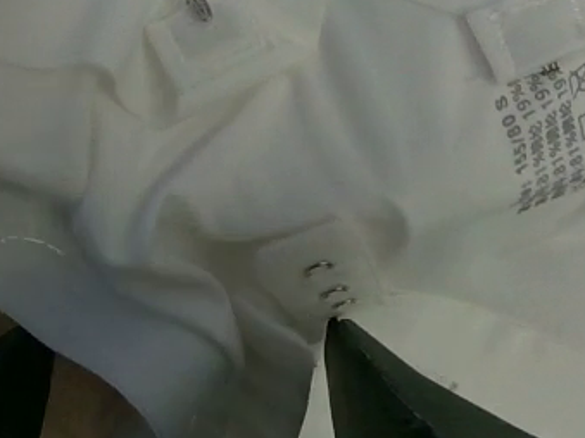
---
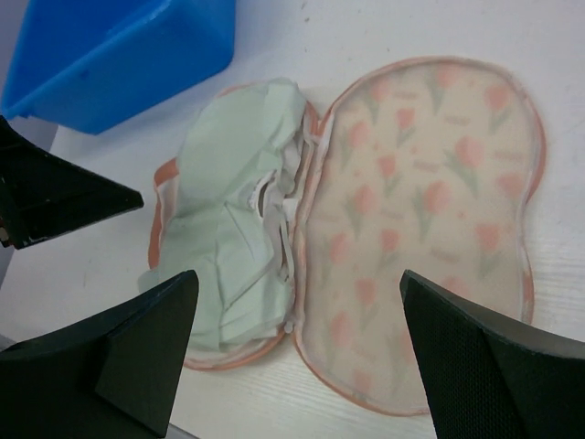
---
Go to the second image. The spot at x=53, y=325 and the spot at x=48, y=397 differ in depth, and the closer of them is the spot at x=48, y=397.
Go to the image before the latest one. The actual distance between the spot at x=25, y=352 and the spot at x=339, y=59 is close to 8.9 cm.
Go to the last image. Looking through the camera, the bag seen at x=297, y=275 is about 33.9 cm away.
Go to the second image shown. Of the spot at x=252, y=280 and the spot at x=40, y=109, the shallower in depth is the spot at x=252, y=280.
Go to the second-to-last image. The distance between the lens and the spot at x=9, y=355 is 11.4 cm.
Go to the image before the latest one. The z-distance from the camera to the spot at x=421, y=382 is 10.8 cm.
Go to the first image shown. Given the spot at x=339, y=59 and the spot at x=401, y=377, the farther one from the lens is the spot at x=339, y=59.
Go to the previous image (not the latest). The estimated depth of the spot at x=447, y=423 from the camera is 9.0 cm.
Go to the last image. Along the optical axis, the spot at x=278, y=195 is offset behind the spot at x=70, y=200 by 10.0 cm.
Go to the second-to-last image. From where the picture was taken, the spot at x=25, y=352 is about 12.1 cm away.
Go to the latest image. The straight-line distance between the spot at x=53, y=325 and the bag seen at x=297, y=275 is 43.3 cm.
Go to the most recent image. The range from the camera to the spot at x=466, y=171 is 29.5 cm.
